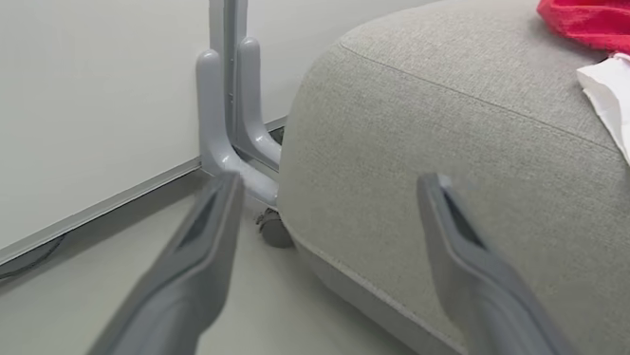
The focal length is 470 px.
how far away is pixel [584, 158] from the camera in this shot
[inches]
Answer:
That's 11.8 in.
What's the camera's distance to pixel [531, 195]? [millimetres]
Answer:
Looks like 317 mm.
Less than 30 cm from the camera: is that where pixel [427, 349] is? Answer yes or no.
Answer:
No.
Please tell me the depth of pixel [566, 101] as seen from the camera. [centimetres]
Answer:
Approximately 32.3 cm.
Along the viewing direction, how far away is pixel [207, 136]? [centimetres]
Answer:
Depth: 69.1 cm.
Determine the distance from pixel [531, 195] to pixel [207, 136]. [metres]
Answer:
~0.491 m
